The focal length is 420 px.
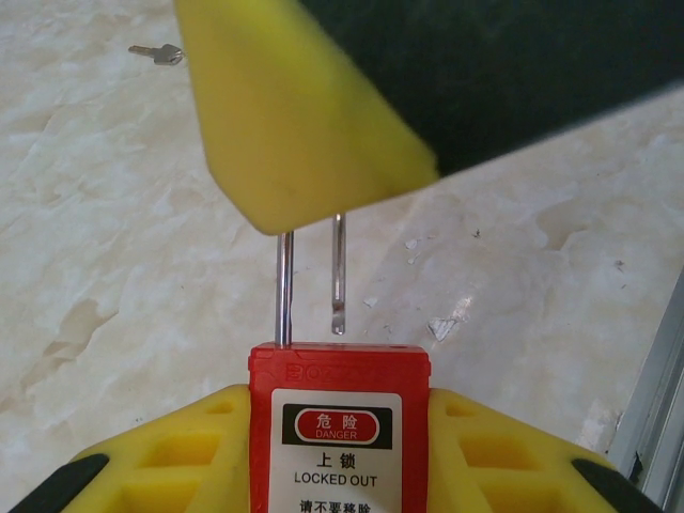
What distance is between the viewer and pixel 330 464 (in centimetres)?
8.4

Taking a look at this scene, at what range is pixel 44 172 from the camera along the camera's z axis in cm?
31.2

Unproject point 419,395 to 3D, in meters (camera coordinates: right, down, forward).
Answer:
(0.017, 0.028, 0.085)

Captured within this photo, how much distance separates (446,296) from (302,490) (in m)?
0.18

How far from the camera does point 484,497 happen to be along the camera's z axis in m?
0.06

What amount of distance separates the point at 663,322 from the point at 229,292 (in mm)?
255

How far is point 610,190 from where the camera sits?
28.4 centimetres

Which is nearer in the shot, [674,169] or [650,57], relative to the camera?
[650,57]

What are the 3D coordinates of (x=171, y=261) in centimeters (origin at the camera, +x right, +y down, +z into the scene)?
(-10.5, 0.1, 27.1)

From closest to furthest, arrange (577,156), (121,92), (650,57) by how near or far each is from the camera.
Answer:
(650,57)
(577,156)
(121,92)

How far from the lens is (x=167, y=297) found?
25.9cm

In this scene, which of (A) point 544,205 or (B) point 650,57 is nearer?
(B) point 650,57

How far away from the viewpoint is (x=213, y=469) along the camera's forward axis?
0.200 ft

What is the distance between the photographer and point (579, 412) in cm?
21.8

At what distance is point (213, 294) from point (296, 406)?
185 millimetres

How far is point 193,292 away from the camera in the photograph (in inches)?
10.24

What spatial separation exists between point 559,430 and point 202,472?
0.21m
